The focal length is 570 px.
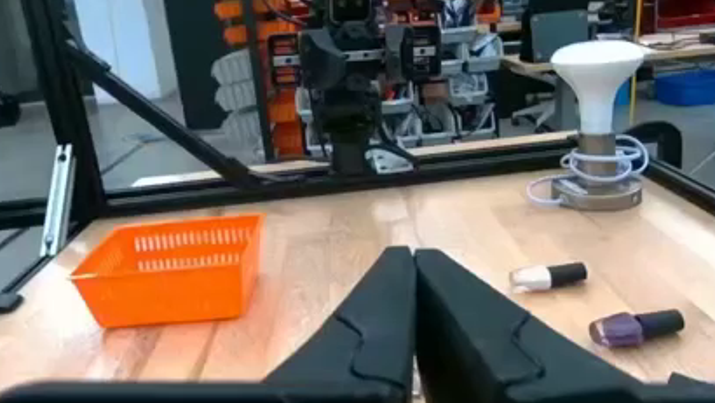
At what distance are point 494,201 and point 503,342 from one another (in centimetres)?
62.6

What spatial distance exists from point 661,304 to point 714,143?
3.318 metres

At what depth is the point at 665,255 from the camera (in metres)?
0.508

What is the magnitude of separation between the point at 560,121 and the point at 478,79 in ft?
2.460

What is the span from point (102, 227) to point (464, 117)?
1.858 m

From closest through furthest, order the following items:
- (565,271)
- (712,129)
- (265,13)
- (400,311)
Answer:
(400,311)
(565,271)
(265,13)
(712,129)

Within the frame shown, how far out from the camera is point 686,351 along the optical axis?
14.98 inches

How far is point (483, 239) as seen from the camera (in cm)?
58.0

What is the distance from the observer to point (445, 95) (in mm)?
2324

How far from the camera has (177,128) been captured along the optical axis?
736mm

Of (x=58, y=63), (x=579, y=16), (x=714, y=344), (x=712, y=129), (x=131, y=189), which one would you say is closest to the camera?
(x=714, y=344)

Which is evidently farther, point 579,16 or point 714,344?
point 579,16

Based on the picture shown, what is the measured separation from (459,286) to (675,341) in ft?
1.242

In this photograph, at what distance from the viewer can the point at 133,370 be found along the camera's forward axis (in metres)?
0.428

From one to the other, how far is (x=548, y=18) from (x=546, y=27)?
33 millimetres

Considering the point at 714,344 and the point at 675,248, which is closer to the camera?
the point at 714,344

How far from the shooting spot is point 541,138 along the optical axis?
852 millimetres

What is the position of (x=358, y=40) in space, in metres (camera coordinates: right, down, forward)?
(0.001, -0.169, 0.584)

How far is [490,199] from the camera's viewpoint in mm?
684

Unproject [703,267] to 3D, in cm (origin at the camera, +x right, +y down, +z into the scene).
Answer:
(29.2, 5.5, 47.8)

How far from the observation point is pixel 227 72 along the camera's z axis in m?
2.811

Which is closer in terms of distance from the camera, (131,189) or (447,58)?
(131,189)

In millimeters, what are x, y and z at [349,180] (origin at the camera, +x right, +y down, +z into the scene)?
(-11, -29, 758)
